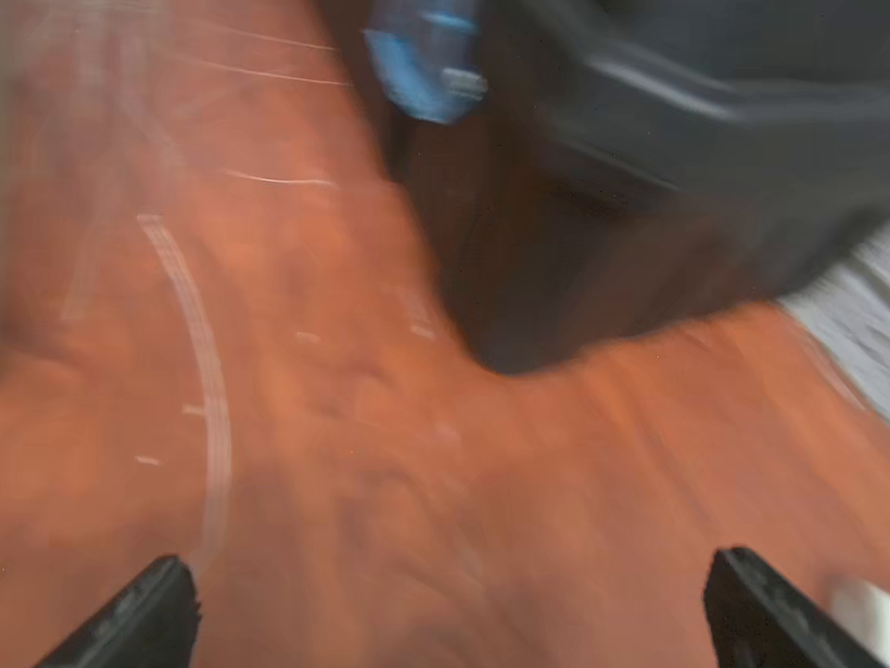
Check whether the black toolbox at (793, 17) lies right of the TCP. Yes
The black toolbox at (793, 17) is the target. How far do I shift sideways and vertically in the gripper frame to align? Right 6.4 cm, up 8.4 cm
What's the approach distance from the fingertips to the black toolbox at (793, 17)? 5.3 cm
